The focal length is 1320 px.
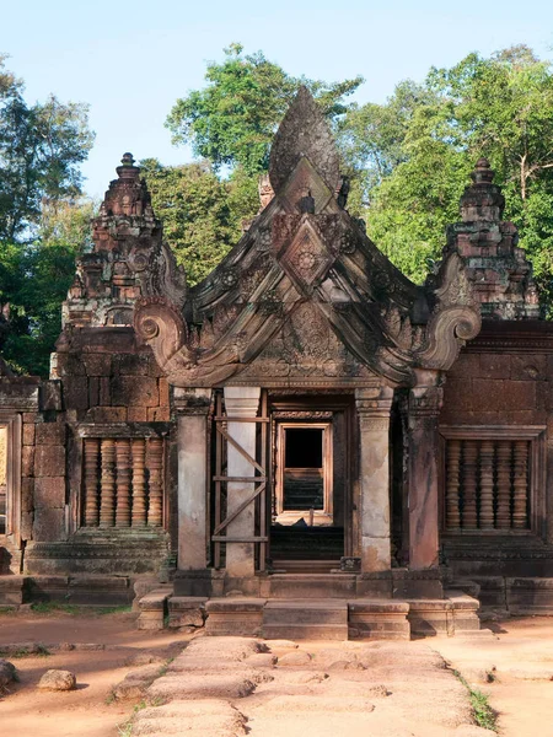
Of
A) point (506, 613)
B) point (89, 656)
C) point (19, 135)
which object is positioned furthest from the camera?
point (19, 135)

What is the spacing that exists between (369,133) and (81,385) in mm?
45086

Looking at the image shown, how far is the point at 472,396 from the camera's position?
545 inches

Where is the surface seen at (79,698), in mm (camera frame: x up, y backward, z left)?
(-2201, -8812, 1315)

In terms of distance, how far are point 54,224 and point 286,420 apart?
100 feet

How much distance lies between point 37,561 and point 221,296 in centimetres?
387

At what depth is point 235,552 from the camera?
1175cm

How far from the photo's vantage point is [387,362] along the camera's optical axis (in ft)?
38.0

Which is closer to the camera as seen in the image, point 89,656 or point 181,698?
point 181,698

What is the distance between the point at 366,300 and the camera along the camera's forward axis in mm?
11734

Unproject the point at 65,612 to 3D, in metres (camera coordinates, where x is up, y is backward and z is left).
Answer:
(-2.46, -13.31, 2.12)

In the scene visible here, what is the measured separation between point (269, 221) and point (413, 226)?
20865 mm

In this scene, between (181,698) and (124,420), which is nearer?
(181,698)

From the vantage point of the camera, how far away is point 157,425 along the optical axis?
13805mm

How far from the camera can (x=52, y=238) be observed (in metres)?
47.0

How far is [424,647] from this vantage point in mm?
9977

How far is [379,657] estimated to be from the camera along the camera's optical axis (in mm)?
9305

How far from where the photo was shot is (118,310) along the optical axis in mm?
24062

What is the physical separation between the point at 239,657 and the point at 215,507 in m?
2.86

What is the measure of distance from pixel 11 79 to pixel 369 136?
52.2 ft

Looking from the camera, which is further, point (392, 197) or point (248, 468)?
point (392, 197)

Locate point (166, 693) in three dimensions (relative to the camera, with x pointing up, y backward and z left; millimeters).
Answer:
(-1918, -7797, 649)

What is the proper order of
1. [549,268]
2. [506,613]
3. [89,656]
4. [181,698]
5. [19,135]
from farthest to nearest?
[19,135] > [549,268] > [506,613] > [89,656] > [181,698]
